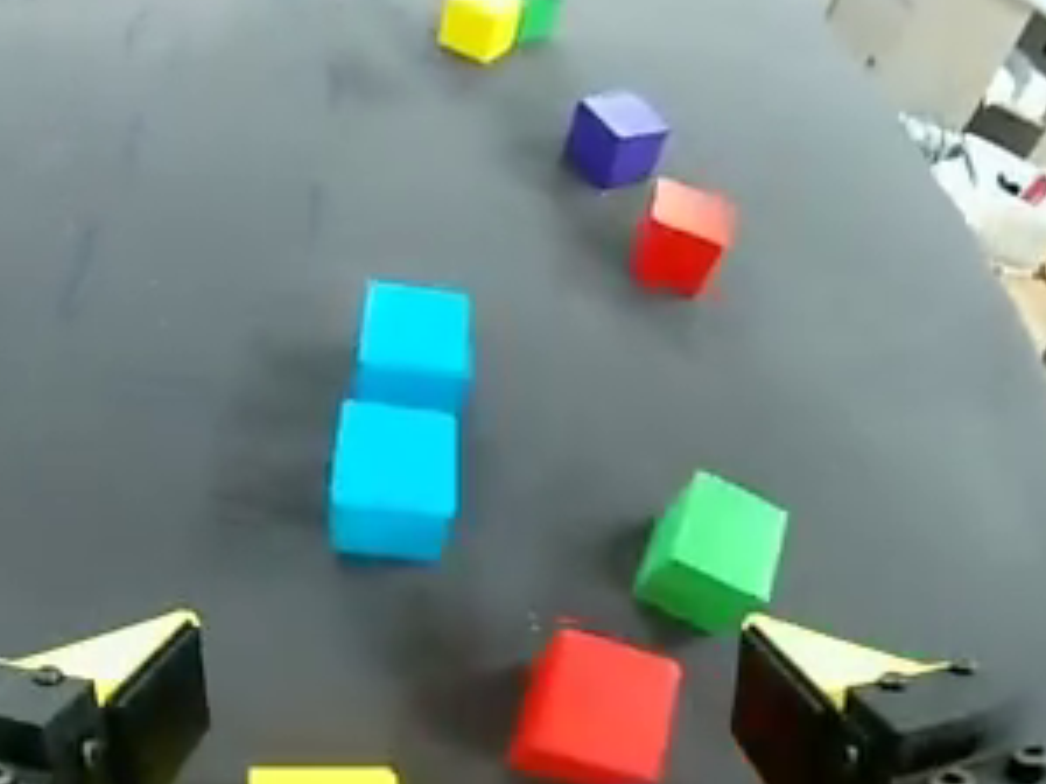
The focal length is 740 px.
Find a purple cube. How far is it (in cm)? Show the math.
Location: (617, 134)
Edges: (570, 128), (659, 150)
Span in the image = √((659 − 570)² + (150 − 128)²) = 92 px
Real span ≈ 4.0 cm
Distance from the camera = focal length × real span / span in the image = 740 × 4.0 / 92 = 32.2 cm
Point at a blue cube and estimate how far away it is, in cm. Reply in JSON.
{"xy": [390, 498], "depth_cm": 17.7}
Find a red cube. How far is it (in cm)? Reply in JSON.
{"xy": [599, 694], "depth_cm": 15.6}
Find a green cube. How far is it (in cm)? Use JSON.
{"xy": [718, 544], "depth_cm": 18.5}
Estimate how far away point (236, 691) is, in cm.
16.6
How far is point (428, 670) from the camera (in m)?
0.180
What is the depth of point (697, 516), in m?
0.190
